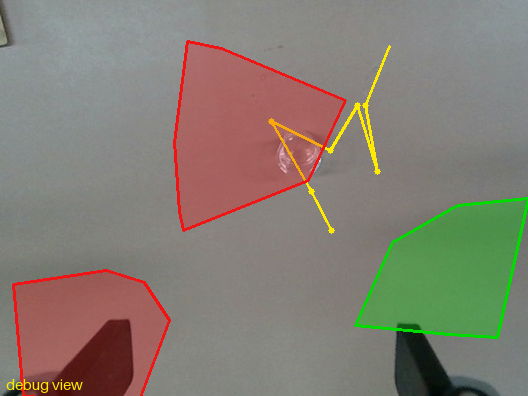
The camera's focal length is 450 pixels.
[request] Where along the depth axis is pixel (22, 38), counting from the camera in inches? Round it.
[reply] 21
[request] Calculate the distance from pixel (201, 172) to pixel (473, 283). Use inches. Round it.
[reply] 15
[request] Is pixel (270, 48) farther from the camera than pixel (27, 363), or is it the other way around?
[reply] pixel (27, 363)
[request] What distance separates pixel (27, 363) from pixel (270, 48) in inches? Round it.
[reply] 21
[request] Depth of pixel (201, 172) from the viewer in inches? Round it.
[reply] 22
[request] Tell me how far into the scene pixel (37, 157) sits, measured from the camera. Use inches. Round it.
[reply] 23
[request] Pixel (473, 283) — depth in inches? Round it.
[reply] 23
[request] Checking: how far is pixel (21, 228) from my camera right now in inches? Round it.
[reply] 24
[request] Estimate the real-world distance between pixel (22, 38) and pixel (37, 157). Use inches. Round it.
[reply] 6
